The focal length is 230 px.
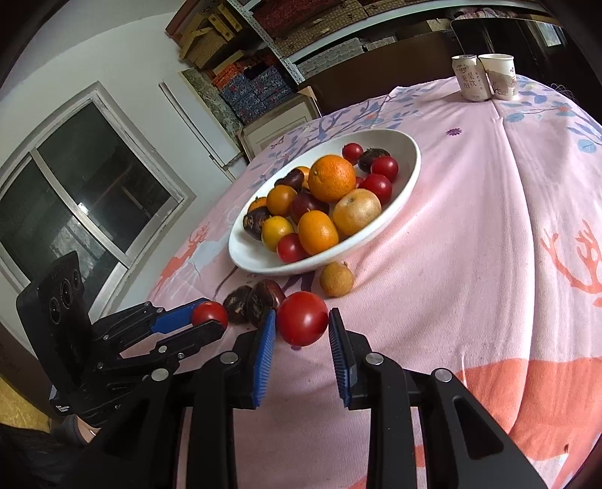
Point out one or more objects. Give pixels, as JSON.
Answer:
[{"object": "paper cup", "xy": [497, 77]}, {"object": "can", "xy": [468, 82]}]

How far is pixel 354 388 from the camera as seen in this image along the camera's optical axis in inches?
2.73

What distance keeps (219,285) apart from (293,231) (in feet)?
0.459

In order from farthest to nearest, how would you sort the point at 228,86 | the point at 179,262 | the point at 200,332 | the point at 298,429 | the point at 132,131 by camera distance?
the point at 228,86
the point at 132,131
the point at 179,262
the point at 200,332
the point at 298,429

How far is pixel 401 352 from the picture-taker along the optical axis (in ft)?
0.408

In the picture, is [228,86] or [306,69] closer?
[306,69]

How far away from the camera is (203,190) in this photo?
1.375 metres

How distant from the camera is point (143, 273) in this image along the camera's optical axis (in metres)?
1.055

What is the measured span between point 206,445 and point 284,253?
18.0 centimetres

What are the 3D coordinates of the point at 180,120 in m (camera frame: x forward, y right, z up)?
(1.185, -0.813, 0.905)

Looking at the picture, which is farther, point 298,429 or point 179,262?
point 179,262

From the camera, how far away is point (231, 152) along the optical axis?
1.501m

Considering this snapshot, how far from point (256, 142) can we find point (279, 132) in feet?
0.686

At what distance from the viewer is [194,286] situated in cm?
34.2

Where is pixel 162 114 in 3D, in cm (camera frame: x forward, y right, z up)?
(108.8, -90.9, 92.0)

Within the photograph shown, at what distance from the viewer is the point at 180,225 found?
1259mm

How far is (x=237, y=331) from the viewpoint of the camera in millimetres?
220

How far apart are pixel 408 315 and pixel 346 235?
3.34 inches
